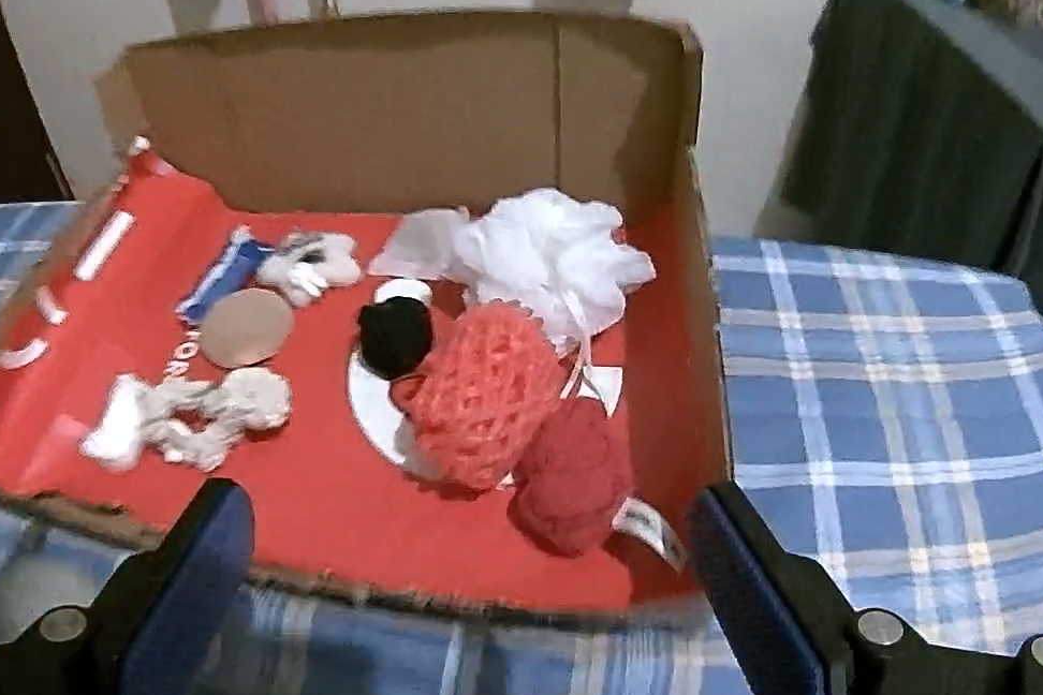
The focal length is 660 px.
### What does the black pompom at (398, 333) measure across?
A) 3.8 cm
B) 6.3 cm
A)

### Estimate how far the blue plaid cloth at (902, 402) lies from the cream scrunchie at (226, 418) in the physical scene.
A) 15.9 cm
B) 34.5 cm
B)

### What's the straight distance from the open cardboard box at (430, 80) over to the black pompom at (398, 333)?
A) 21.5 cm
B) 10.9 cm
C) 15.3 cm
C)

